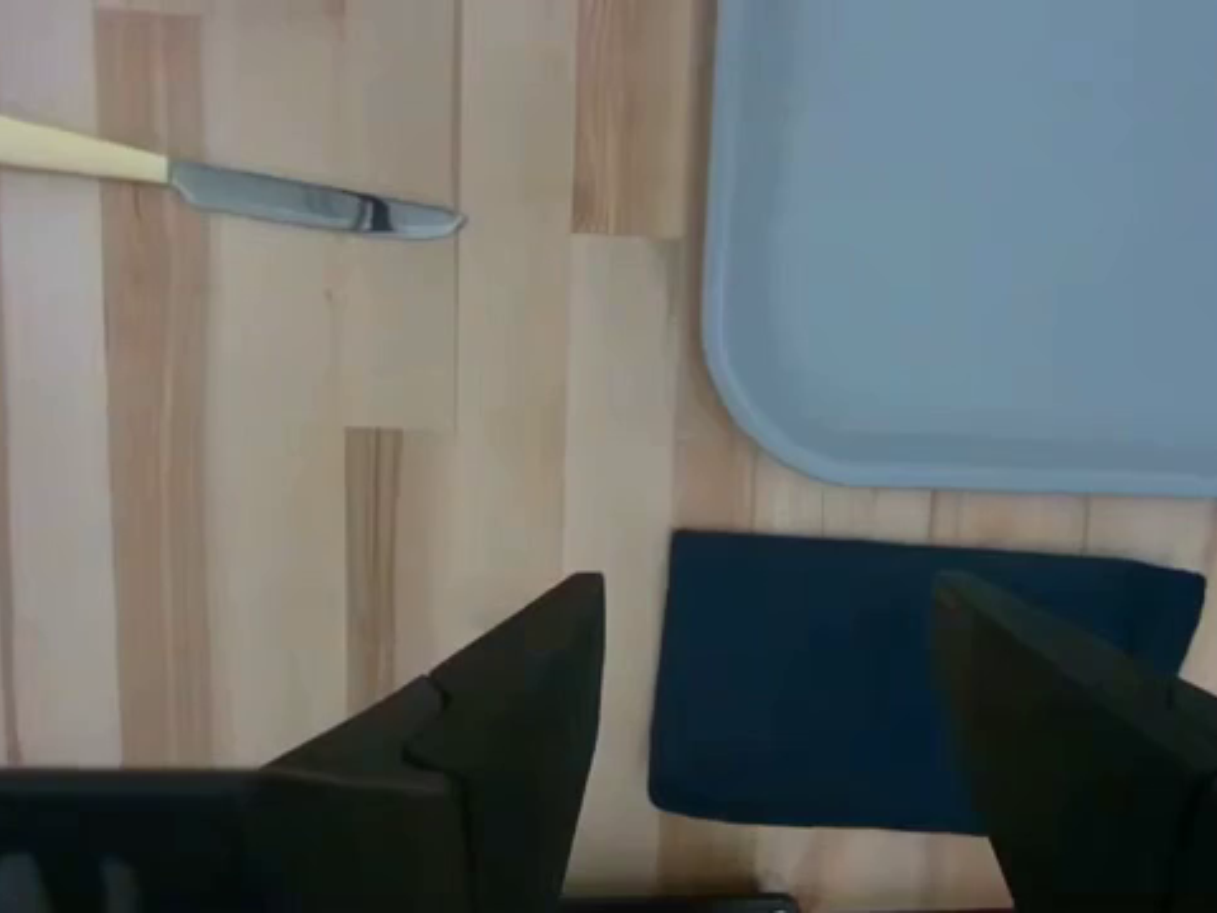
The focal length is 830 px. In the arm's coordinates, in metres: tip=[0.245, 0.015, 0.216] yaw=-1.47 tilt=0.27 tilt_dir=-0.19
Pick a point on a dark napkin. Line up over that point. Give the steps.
Dark napkin: at (916, 673)
Where the gripper would land: (671, 447)
Offset right in the image ≈ 0.104 m
Offset up in the image ≈ -0.096 m
Image right, in the arm's axes = (cos(yaw), sin(yaw)) = (cos(-1.47), sin(-1.47)) = (0.101, -0.995)
Image up, in the arm's axes = (-sin(yaw), cos(yaw)) = (0.995, 0.101)
Move = offset right × image right + offset up × image up = 0.104 × (0.101, -0.995) + (-0.096) × (0.995, 0.101) = (-0.085, -0.113) m
Goal = tip + move = (0.245, 0.015) + (-0.085, -0.113) = (0.160, -0.098) m
Length of the move = √((-0.085)² + (-0.113)²) = 0.141 m
Lined up already (within 0.02 m)? 0.141 ≥ 0.02, so no
